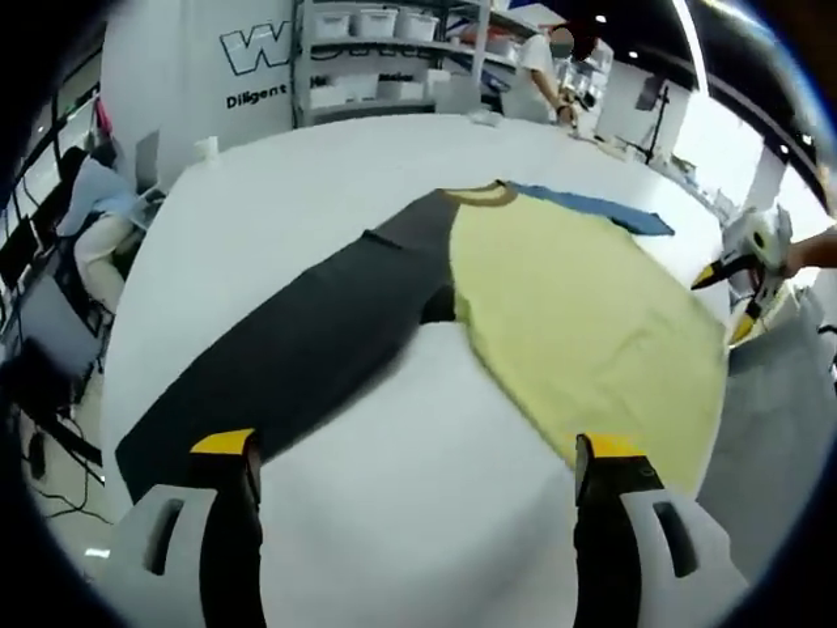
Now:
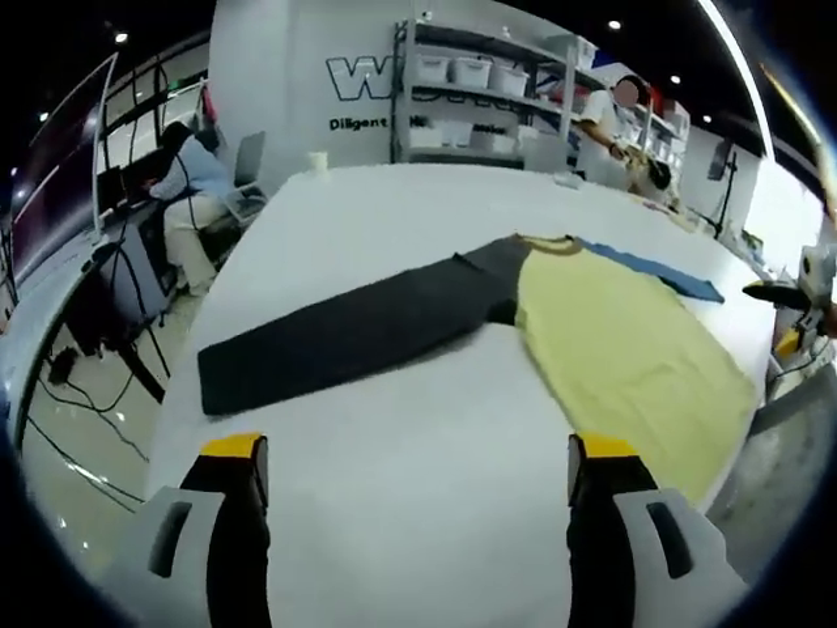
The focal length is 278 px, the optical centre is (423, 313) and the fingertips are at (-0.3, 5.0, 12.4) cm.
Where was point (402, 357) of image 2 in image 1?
[336, 398]
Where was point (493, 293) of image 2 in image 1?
[421, 277]
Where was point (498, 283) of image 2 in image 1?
[425, 260]
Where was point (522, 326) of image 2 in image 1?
[465, 321]
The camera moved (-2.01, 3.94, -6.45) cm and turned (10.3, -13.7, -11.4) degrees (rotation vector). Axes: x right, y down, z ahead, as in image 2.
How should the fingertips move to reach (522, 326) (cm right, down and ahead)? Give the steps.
In image 1: (465, 321)
Lens distortion: small
Without the rotation = (465, 321) rotated by (-10.3, 13.7, 11.4) degrees = (531, 390)
Shift in y = 390 - 326 = 64 px
Pixels from centre = 390 - 313 = 77 px
Depth = (focal length * move down - pixels from centre * move ahead) / shift = (278 * 3.94 - 77 * (-6.45)) / 64 = (1095.32 - (-496.65)) / 64 = 1591.97 / 64 = 24.9 cm
Right of the camera ≈ 9.3 cm
Down from the camera ≈ 1.2 cm
From the fingertips = (right, down, depth) - fingertips = (9.3, 1.2, 24.9) - (-0.3, 5.0, 12.4) = (9.6, -3.8, 12.5) cm
Would the fingertips close on that exact spot? no
